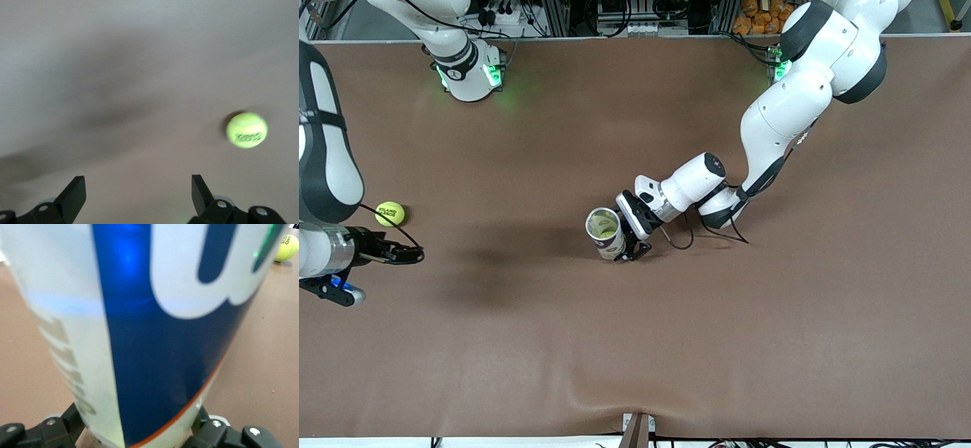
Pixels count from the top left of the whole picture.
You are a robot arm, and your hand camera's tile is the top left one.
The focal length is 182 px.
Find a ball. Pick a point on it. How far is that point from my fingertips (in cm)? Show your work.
Where the fingertips would meet: pixel (138, 178), depth: about 16.4 cm
Ball: pixel (247, 130), depth: about 33.8 cm
Forward = object depth - fingertip depth = 33.8 - 16.4 = 17.4 cm
Right of the fingertips: about 19.3 cm
Down from the fingertips: about -2.7 cm
Distance = sqrt(forward^2 + right^2 + down^2) = sqrt(17.4^2 + 19.3^2 + (-2.7)^2) = 26.1 cm
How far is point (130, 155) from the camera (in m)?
0.423
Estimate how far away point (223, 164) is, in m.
0.449
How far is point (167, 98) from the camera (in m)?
0.359
